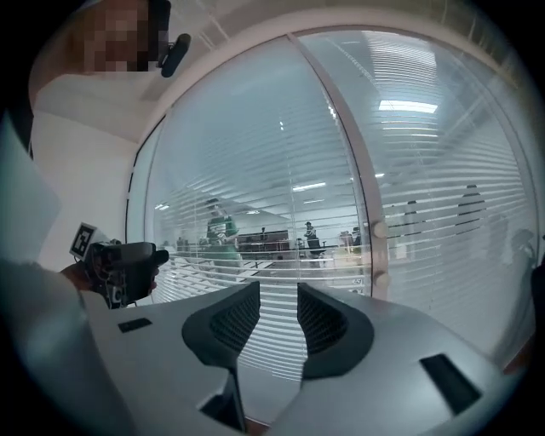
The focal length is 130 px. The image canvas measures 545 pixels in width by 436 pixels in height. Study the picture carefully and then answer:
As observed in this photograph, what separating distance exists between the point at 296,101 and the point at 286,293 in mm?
480

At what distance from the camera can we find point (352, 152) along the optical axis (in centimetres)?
21.5

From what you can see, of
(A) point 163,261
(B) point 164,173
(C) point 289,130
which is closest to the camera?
(A) point 163,261

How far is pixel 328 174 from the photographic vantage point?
0.781 feet

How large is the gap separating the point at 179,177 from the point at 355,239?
635 millimetres

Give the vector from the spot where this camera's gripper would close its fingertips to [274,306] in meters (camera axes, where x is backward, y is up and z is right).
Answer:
(-0.156, -0.150, 0.006)

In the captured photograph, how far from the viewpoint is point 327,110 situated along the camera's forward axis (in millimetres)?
240

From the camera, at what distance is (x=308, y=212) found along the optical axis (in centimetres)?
25.2

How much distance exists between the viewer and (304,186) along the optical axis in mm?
259

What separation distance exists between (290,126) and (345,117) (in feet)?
0.430

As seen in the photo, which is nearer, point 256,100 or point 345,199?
point 345,199

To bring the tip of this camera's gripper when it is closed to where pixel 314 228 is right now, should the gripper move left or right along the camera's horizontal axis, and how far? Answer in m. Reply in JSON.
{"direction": "right", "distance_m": 0.084}

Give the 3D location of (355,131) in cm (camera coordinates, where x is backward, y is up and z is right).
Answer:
(-21.4, 18.5, 16.9)

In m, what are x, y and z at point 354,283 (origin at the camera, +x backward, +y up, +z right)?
(-0.203, -0.121, 0.148)

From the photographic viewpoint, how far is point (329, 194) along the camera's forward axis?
0.235 m

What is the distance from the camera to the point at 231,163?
0.346 m

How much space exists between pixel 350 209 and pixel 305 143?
17.5cm

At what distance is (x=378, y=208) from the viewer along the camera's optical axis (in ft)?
0.644

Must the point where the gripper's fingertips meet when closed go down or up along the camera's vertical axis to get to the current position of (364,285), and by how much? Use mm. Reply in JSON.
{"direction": "down", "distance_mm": 71}

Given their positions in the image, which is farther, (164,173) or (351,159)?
(164,173)

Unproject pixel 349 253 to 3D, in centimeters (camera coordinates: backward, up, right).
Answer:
(-21.1, -6.3, 13.5)

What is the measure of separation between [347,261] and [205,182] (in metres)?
0.445

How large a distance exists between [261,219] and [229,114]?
40.9 centimetres

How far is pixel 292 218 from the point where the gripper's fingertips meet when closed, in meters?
0.173

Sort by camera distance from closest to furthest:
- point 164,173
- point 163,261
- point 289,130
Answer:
1. point 163,261
2. point 289,130
3. point 164,173

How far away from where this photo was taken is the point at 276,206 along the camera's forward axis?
0.282 metres

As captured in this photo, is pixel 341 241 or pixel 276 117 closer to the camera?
pixel 341 241
